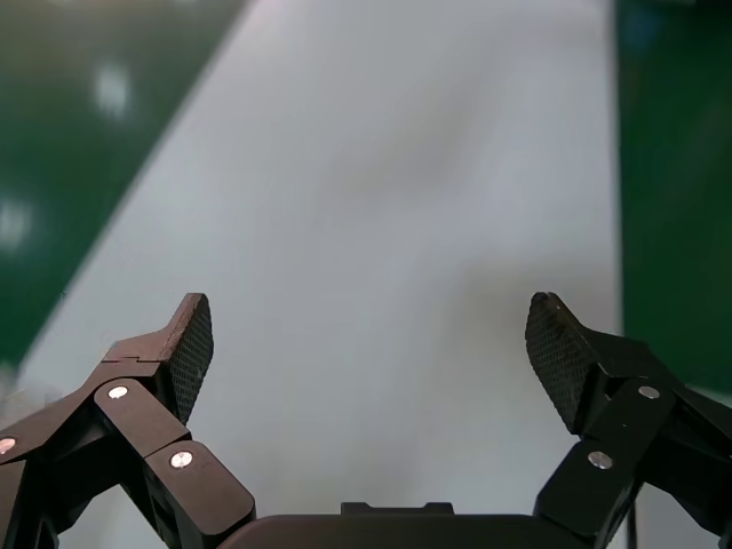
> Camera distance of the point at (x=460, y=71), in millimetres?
577 millimetres
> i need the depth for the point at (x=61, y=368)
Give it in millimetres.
432 millimetres
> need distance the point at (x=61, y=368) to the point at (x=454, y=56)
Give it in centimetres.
53 centimetres
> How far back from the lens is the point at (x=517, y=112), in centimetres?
56 centimetres
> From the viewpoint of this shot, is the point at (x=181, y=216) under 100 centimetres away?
yes
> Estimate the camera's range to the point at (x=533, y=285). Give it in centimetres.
48 centimetres
